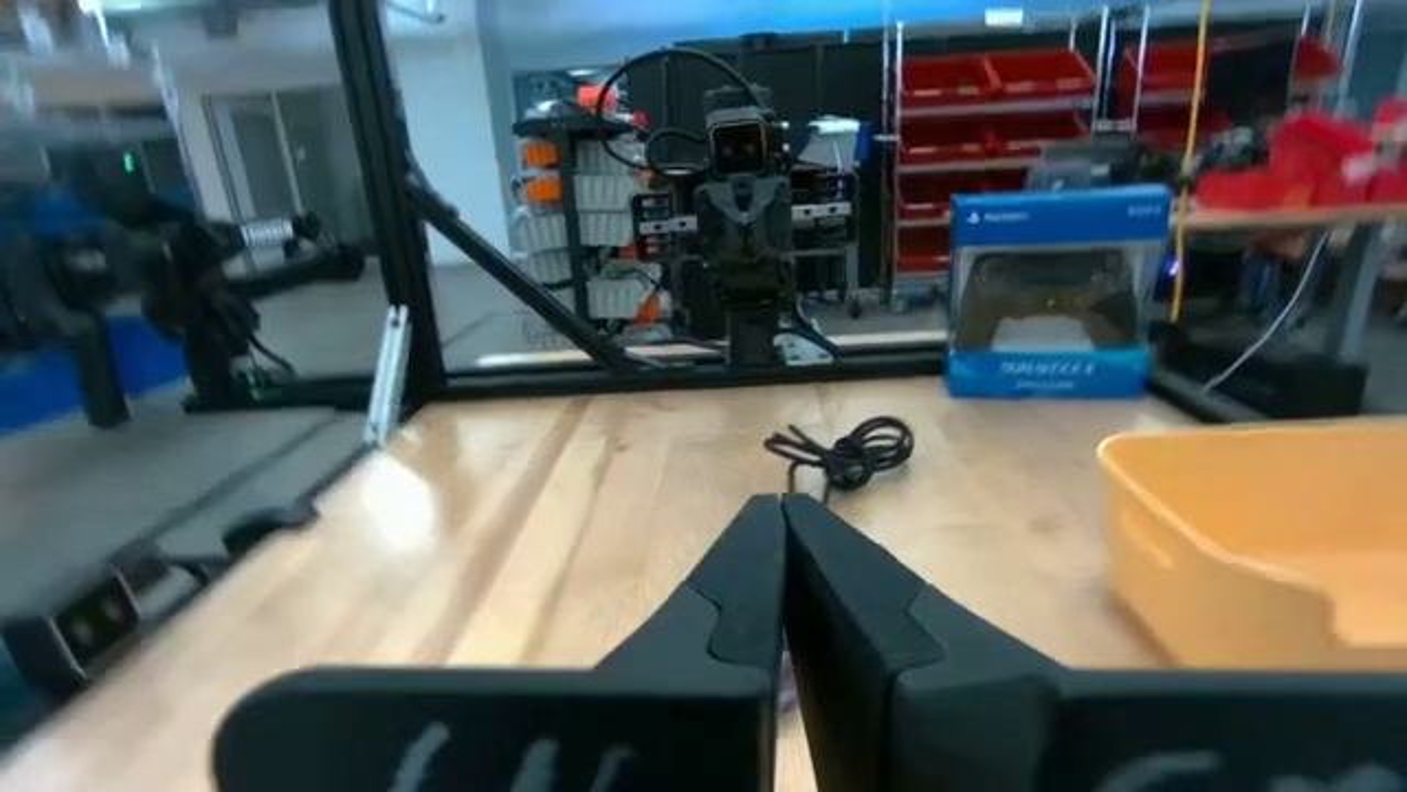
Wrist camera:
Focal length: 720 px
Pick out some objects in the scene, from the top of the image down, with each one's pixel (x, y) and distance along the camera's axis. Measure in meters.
red storage bin: [1313, 60], 3.657 m
red storage bin: [1166, 67], 4.111 m
red storage bin: [1058, 73], 4.019 m
red storage bin: [953, 80], 4.084 m
red storage bin: [1166, 128], 4.090 m
red storage bin: [1025, 135], 4.096 m
red storage bin: [937, 141], 4.150 m
red storage bin: [1335, 159], 2.215 m
red storage bin: [996, 181], 4.140 m
red storage bin: [1256, 188], 2.309 m
red storage bin: [922, 196], 4.237 m
red storage bin: [922, 251], 4.335 m
blue controller box: [1049, 291], 0.636 m
coiled black cable: [882, 443], 0.548 m
orange plastic bin: [1267, 546], 0.397 m

